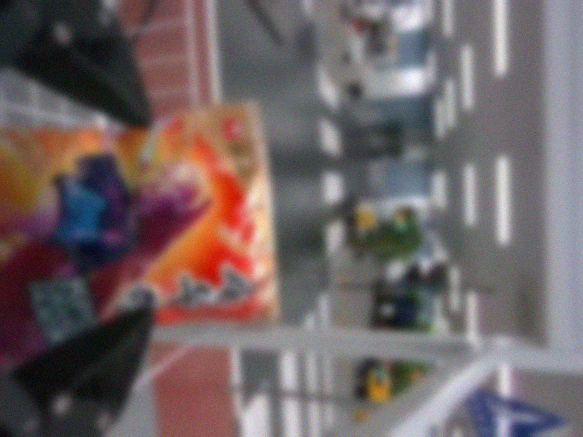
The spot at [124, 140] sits 22 cm from the camera.
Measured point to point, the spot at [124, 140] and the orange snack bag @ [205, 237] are 8 cm apart.
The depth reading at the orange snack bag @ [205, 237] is 22 cm.
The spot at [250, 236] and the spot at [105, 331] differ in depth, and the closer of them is the spot at [105, 331].
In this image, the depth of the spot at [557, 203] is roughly 23 cm.
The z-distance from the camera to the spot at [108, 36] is 12 cm.
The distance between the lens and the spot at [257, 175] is 26 cm.
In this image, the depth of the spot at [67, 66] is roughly 11 cm.
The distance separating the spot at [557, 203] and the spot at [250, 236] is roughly 20 cm.
